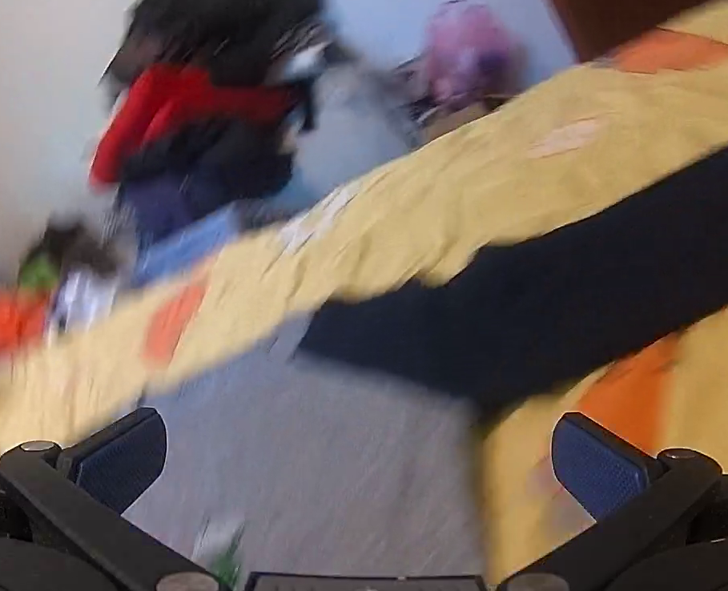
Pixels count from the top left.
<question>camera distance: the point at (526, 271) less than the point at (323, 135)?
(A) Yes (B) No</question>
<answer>(A) Yes</answer>
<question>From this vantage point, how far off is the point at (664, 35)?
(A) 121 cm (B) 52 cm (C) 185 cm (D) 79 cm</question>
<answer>(B) 52 cm</answer>
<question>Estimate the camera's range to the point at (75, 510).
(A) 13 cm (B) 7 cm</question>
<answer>(B) 7 cm</answer>
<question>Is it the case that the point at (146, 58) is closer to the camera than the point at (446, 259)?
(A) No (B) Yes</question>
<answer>(A) No</answer>
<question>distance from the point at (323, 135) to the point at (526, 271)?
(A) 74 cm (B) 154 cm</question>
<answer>(B) 154 cm</answer>
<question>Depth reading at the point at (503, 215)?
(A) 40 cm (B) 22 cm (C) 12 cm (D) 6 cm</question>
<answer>(A) 40 cm</answer>
